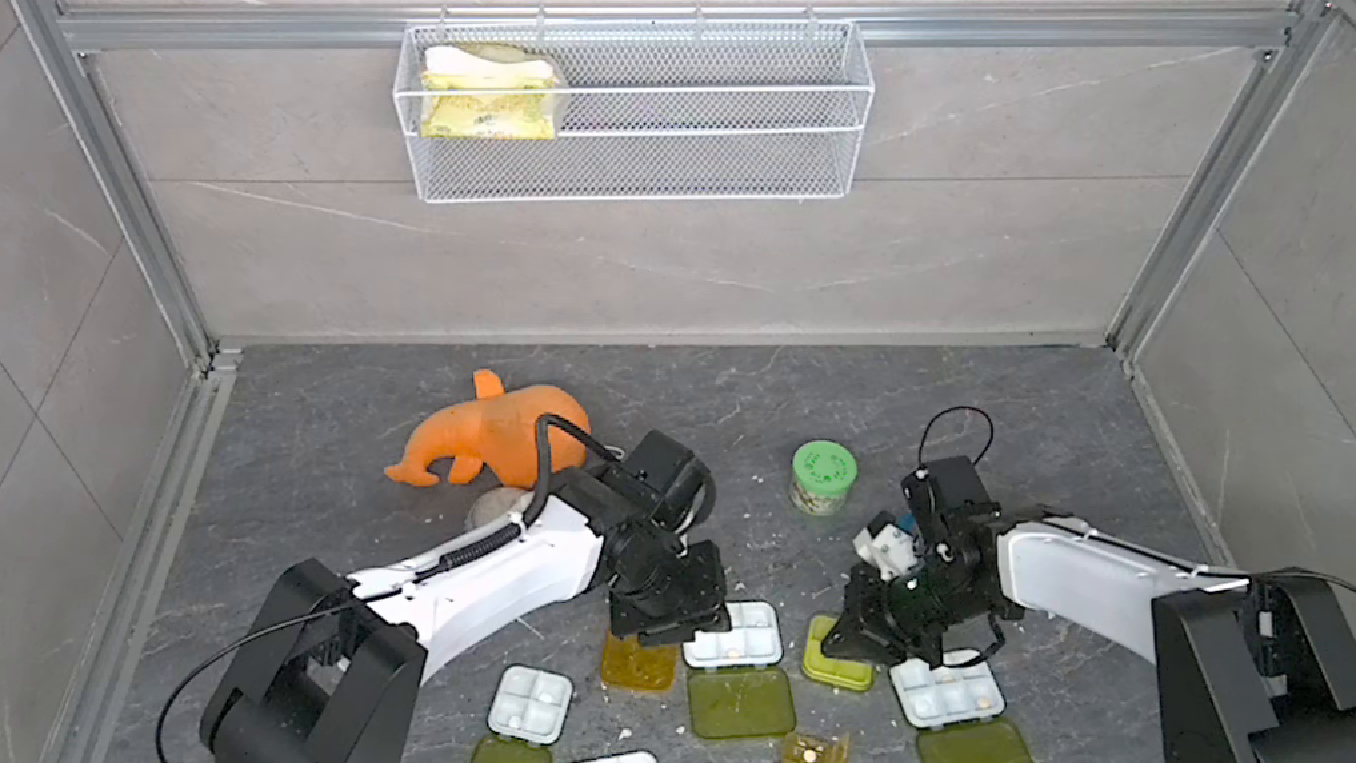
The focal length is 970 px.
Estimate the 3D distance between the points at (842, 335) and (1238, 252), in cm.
44.4
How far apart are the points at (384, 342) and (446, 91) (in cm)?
43.1
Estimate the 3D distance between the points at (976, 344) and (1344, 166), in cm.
41.9
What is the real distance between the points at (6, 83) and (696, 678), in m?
0.849
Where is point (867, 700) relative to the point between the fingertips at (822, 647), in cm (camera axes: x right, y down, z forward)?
4.2, 5.0, -0.5
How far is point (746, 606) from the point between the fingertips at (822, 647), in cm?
8.6
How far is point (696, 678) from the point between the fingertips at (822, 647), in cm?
12.5
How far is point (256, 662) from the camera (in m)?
0.515
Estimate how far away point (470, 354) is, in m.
1.225
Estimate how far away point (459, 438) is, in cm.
108.1
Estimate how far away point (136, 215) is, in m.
1.084
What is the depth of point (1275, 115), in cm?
99.5
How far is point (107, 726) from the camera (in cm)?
93.2
